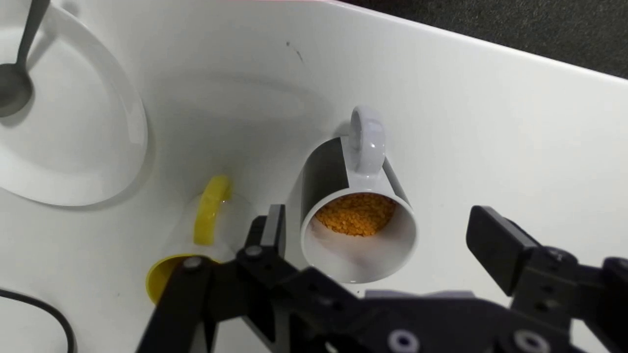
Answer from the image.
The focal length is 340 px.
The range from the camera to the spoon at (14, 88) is 277 millimeters.
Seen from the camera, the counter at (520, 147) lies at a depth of 320 millimeters.
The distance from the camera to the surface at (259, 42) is 273 millimeters.
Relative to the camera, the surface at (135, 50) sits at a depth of 275 millimeters.
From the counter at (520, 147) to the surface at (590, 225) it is 140 millimeters.
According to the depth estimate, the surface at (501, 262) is 132 millimeters from the camera.
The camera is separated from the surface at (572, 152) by 323 millimeters.
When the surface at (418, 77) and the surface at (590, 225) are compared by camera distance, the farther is the surface at (590, 225).
